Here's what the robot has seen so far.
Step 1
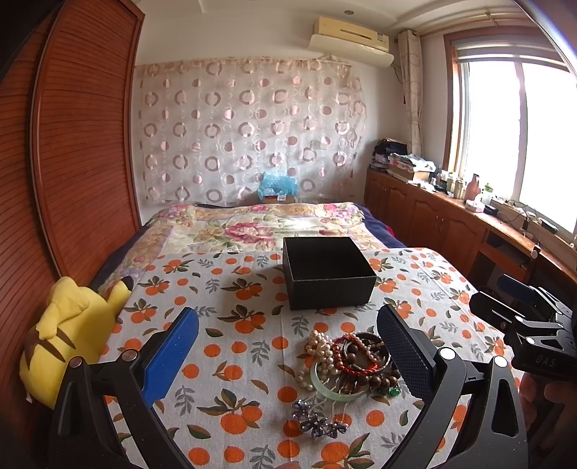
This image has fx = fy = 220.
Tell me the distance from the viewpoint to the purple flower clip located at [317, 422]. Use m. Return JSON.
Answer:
{"estimate_m": 0.16}
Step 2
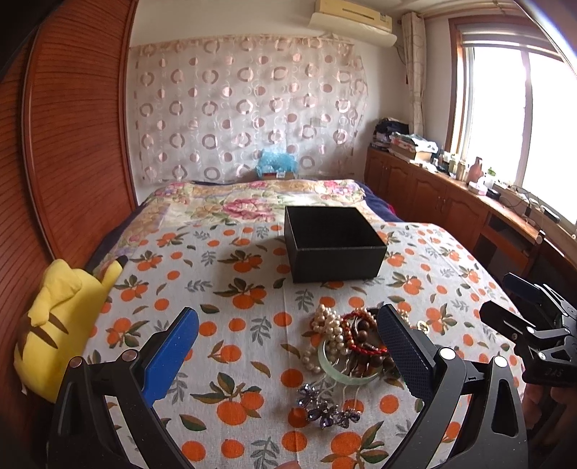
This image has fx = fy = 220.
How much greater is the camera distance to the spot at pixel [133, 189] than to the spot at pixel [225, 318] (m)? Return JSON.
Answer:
{"estimate_m": 0.81}
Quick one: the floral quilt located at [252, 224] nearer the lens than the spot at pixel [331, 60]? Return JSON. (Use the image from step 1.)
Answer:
{"estimate": true}
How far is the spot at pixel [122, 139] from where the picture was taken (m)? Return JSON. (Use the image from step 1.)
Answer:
{"estimate_m": 0.85}
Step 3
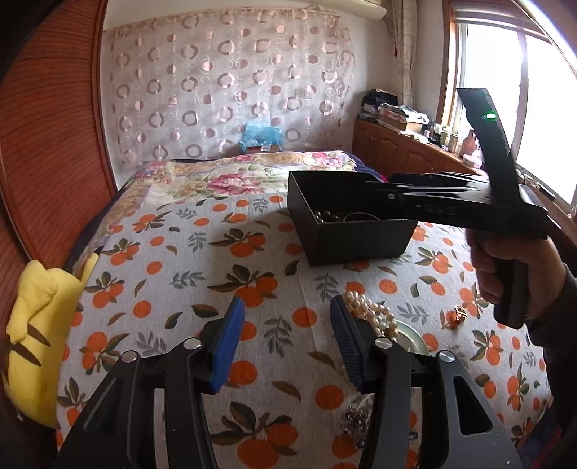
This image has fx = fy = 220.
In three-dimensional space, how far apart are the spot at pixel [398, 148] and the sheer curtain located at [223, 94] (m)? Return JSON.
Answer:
{"estimate_m": 1.54}
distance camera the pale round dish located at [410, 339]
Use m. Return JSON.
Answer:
{"estimate_m": 0.17}
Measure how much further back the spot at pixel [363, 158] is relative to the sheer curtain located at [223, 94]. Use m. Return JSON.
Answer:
{"estimate_m": 0.49}
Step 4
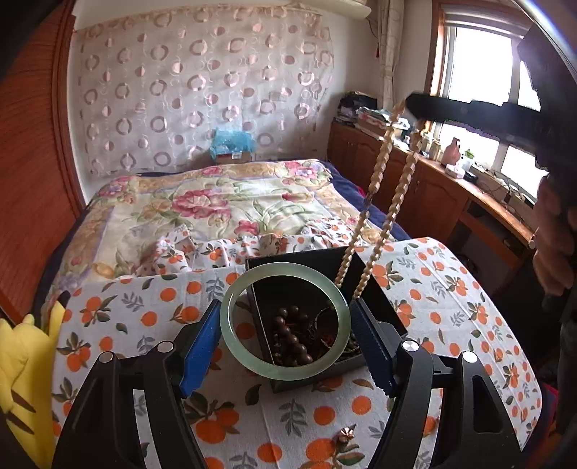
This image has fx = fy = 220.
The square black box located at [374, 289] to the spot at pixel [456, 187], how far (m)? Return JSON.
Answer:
{"estimate_m": 1.23}
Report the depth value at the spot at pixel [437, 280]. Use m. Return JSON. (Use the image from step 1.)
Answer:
{"estimate_m": 0.39}
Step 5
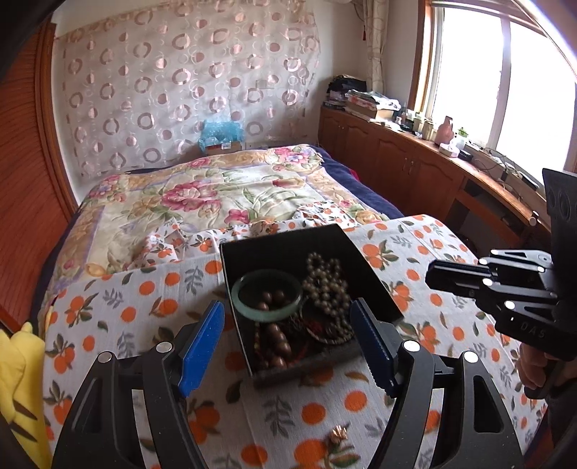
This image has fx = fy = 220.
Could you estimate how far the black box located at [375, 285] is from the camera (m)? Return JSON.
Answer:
{"estimate_m": 0.19}
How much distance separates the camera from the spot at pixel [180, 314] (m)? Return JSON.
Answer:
{"estimate_m": 0.20}
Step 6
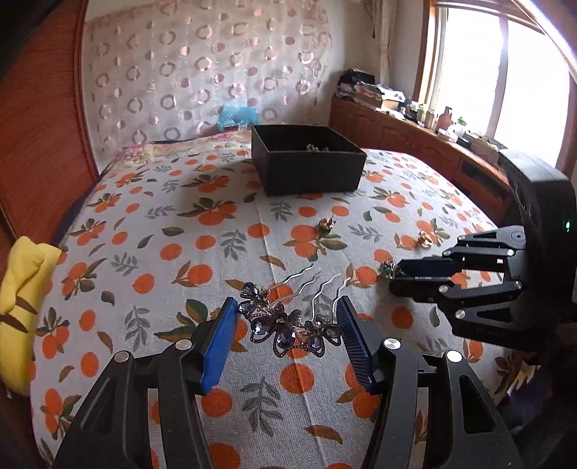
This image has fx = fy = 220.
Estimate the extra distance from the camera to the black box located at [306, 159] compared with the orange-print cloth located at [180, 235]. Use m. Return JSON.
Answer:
{"estimate_m": 0.03}
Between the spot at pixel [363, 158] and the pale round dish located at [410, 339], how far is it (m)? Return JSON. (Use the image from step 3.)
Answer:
{"estimate_m": 2.18}
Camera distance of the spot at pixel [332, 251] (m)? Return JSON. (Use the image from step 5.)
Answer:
{"estimate_m": 0.24}
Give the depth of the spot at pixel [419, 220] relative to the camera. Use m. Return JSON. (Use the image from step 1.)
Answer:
{"estimate_m": 1.54}
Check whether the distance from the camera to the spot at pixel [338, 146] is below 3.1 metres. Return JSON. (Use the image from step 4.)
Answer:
{"estimate": true}
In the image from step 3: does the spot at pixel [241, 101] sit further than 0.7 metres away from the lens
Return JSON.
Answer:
{"estimate": true}
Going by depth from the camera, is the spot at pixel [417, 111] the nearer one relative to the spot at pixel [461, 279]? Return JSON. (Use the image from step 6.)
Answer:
{"estimate": false}
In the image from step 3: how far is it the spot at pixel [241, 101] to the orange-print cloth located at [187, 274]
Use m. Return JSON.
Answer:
{"estimate_m": 1.95}
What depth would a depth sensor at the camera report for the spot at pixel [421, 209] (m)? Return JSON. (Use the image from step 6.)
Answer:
{"estimate_m": 0.28}
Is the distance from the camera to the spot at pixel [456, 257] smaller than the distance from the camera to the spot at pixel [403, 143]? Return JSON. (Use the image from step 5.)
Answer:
{"estimate": true}
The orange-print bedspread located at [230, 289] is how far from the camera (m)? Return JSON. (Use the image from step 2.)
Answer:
{"estimate_m": 0.28}
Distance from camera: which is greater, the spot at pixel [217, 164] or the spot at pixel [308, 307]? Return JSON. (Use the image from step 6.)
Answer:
{"estimate": "spot at pixel [217, 164]"}
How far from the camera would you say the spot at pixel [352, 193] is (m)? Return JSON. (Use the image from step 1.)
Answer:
{"estimate_m": 2.29}
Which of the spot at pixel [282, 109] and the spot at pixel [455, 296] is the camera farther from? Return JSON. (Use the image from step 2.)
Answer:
{"estimate": "spot at pixel [282, 109]"}
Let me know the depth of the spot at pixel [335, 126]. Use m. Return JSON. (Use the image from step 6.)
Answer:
{"estimate_m": 2.04}
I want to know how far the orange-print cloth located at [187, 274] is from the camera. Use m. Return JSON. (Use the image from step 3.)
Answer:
{"estimate_m": 0.21}
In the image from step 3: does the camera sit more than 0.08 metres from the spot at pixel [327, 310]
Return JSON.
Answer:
{"estimate": true}
